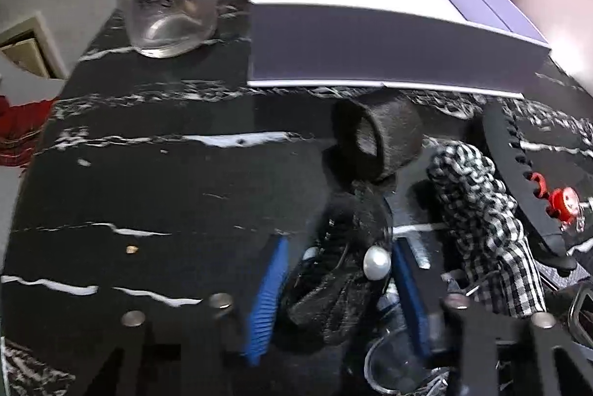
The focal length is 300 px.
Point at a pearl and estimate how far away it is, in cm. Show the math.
Pixel: (376, 258)
Endpoints: (376, 245), (376, 280)
Size in the image = 280 - 245 = 35 px
Physical size ~ 1.2 cm
Distance = focal length * physical size / size in the image = 300 * 1.2 / 35 = 10.3 cm
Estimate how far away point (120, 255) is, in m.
0.11
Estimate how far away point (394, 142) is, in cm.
12.7
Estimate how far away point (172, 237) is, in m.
0.12
